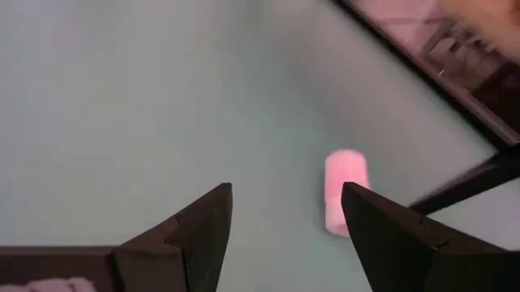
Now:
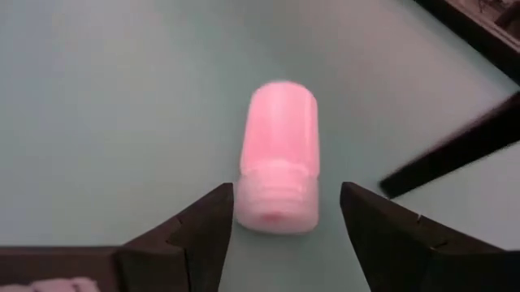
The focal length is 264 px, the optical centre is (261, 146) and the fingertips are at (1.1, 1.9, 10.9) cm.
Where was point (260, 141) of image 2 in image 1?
[335, 186]
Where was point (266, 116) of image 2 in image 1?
[337, 172]
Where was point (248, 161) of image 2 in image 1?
[328, 197]
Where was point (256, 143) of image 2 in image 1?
[332, 188]
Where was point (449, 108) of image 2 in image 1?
[448, 164]
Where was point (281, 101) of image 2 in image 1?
[347, 163]
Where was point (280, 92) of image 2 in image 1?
[346, 157]
